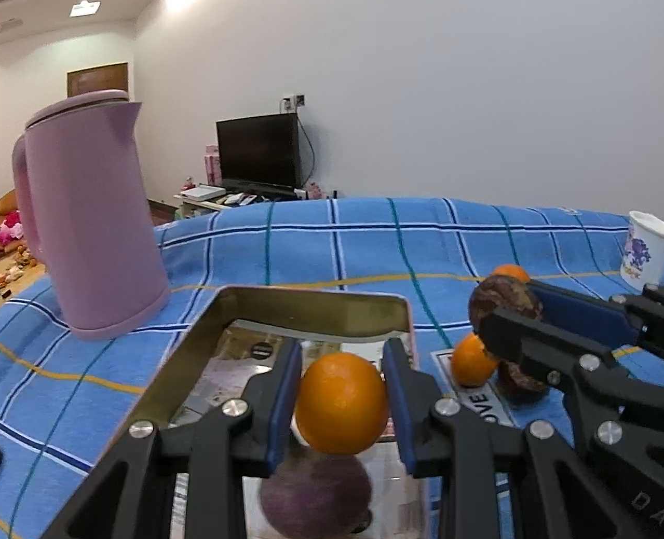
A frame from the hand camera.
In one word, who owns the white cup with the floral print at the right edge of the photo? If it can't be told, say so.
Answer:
Unknown
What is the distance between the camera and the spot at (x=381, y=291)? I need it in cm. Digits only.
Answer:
31.7
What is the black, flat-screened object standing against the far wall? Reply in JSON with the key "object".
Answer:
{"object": "television or monitor"}
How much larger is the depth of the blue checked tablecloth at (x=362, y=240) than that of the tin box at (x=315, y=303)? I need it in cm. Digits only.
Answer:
12.2
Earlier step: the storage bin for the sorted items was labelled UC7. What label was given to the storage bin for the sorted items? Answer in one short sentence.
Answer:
The storage bin was labelled UC7.
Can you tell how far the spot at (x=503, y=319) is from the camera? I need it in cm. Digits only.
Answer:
10.0
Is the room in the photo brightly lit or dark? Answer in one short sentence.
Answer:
The room is brightly lit.
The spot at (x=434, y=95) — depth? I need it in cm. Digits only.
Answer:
122.1
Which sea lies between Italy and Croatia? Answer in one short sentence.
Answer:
The Adriatic Sea lies between Italy and Croatia.
